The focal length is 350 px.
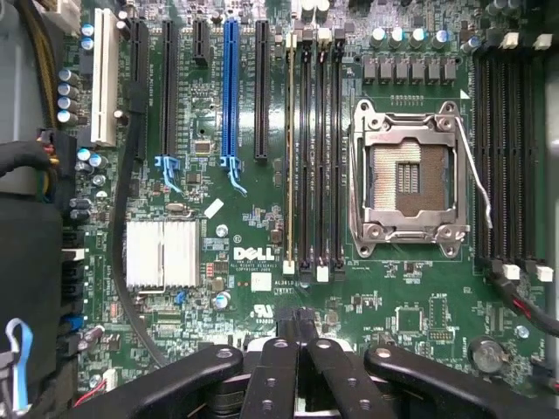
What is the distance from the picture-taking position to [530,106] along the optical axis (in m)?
0.223

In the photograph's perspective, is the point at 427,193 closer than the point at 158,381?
No

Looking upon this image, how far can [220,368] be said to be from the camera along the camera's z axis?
0.094 metres

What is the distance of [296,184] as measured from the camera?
8.78 inches

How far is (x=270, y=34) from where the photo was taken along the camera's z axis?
9.01 inches

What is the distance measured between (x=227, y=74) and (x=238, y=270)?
5.00 inches

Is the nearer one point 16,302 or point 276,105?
point 16,302

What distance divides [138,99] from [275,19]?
0.347ft

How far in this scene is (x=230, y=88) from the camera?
22.3 centimetres

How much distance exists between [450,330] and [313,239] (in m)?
0.108

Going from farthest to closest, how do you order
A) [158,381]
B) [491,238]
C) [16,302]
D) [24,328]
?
[491,238], [16,302], [24,328], [158,381]

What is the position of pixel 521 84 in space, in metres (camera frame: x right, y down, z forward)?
(0.161, -0.086, 0.225)

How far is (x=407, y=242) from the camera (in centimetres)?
21.9

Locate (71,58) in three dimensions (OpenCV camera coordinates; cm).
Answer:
(-14.0, -10.5, 23.0)

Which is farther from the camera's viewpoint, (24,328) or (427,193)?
(427,193)

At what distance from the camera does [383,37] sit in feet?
0.724

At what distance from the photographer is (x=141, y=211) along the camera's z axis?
0.744ft

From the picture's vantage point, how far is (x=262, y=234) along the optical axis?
0.740 feet

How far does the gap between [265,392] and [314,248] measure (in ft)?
0.473

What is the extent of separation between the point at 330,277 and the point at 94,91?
0.625 feet

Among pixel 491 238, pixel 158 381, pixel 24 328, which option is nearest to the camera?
pixel 158 381

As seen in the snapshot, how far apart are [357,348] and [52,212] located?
0.204m

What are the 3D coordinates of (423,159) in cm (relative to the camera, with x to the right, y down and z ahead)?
(9.4, -3.5, 22.2)
